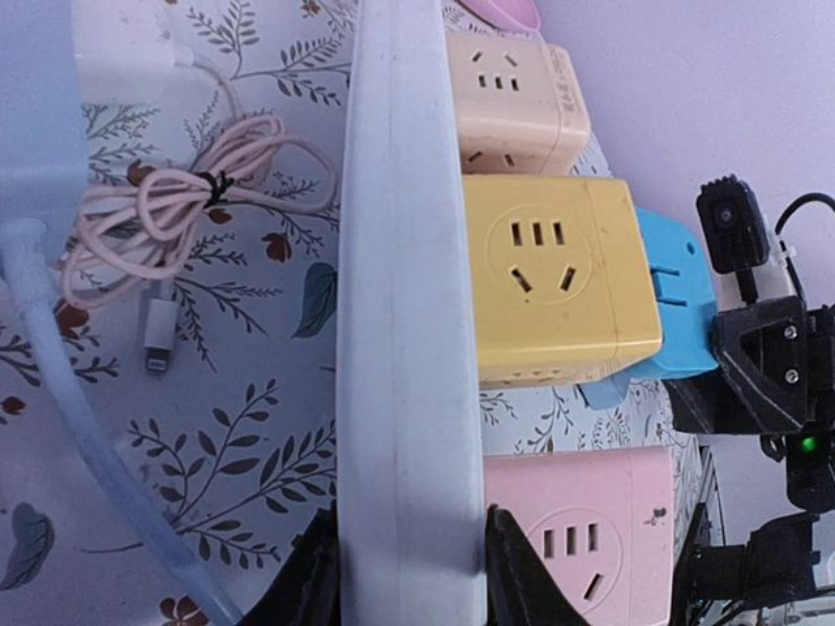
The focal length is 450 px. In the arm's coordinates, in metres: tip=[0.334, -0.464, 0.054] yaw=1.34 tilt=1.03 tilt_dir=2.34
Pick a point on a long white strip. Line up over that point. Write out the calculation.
Long white strip: at (407, 378)
Spot straight below the gripper: (415, 532)
Offset right in the picture ≈ -0.014 m
Offset up in the picture ≈ 0.033 m
Picture right, in the arm's axes = (cos(yaw), sin(yaw)) = (cos(1.34), sin(1.34)) = (0.229, 0.973)
Picture up, in the arm's axes = (-sin(yaw), cos(yaw)) = (-0.973, 0.229)
Move = offset right × picture right + offset up × picture up = -0.014 × (0.229, 0.973) + 0.033 × (-0.973, 0.229) = (-0.035, -0.006) m
New position = tip + move = (0.334, -0.464) + (-0.035, -0.006) = (0.299, -0.470) m
Distance to move = √((-0.035)² + (-0.006)²) = 0.036 m
Lined up already (within 0.02 m)? 0.036 ≥ 0.02, so no
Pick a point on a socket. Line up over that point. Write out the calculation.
Socket: at (523, 123)
Spot straight below the gripper: (415, 532)
Offset right in the picture ≈ 0.033 m
Offset up in the picture ≈ 0.127 m
Picture right, in the arm's axes = (cos(yaw), sin(yaw)) = (cos(1.34), sin(1.34)) = (0.229, 0.973)
Picture up, in the arm's axes = (-sin(yaw), cos(yaw)) = (-0.973, 0.229)
Move = offset right × picture right + offset up × picture up = 0.033 × (0.229, 0.973) + 0.127 × (-0.973, 0.229) = (-0.116, 0.061) m
New position = tip + move = (0.334, -0.464) + (-0.116, 0.061) = (0.218, -0.403) m
Distance to move = √((-0.116)² + 0.061²) = 0.131 m
Lined up already (within 0.02 m)? 0.131 ≥ 0.02, so no
